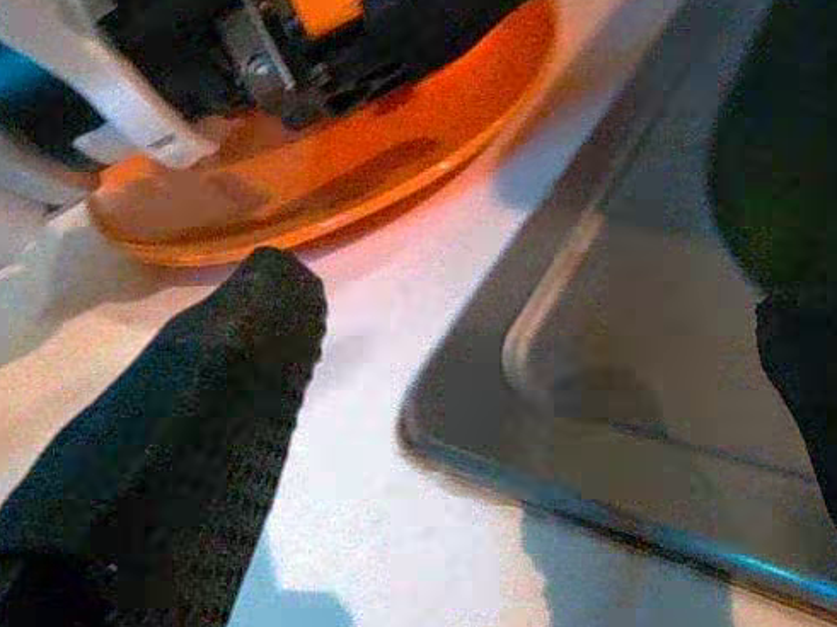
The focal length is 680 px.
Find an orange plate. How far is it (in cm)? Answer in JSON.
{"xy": [278, 186], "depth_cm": 27.1}
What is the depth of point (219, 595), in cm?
6.8
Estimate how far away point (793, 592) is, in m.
0.108
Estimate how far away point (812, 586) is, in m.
0.107
